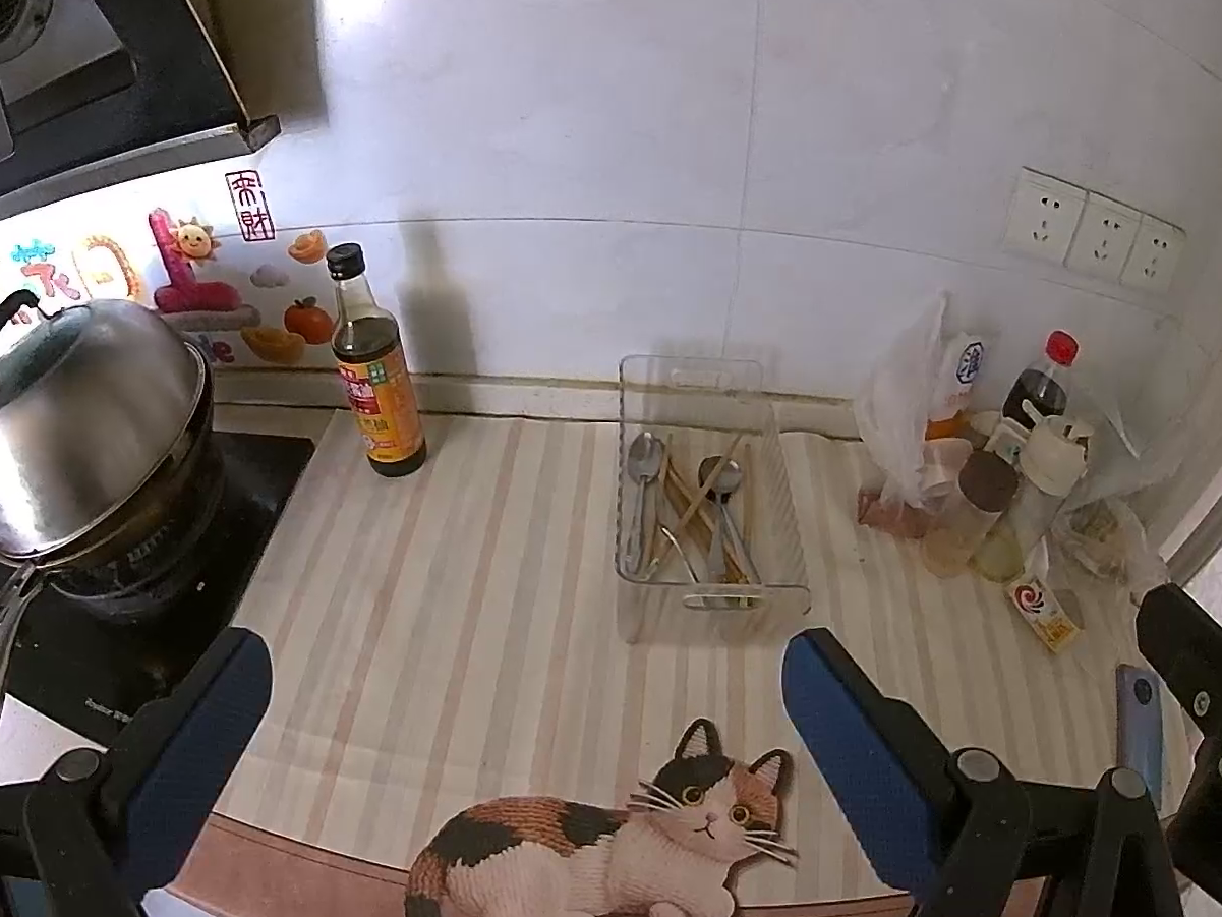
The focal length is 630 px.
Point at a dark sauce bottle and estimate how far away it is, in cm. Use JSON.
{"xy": [367, 349], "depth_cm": 51.9}
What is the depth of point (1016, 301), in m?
0.472
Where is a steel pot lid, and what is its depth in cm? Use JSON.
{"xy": [73, 417], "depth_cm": 40.3}
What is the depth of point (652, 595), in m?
0.413
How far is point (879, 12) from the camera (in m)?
0.331
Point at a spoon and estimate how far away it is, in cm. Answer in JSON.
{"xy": [730, 477], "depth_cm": 59.5}
